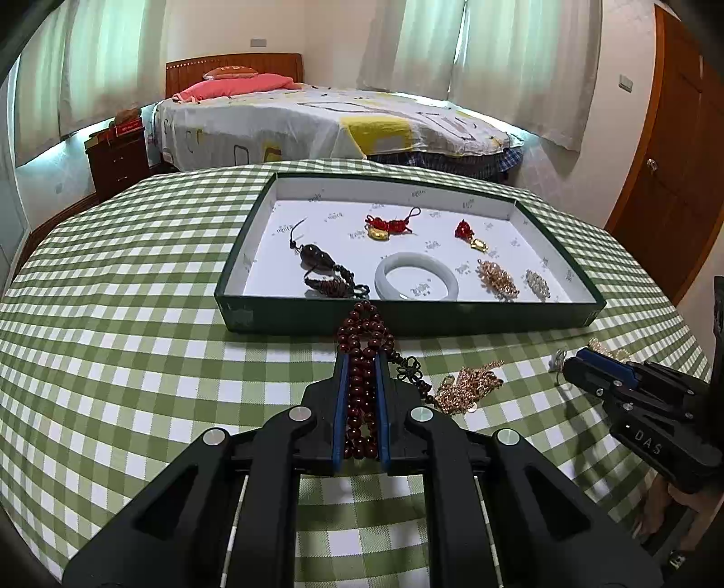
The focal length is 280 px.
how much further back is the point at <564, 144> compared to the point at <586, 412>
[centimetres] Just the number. 95.0
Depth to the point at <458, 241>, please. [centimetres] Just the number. 29.2
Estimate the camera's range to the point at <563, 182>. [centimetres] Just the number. 127.6
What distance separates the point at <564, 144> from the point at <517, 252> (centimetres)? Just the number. 147.7
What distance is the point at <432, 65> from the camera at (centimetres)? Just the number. 133.6
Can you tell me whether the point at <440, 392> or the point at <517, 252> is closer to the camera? point at <440, 392>
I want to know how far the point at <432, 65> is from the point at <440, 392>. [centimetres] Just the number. 198.7
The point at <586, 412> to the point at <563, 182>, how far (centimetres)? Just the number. 171.9
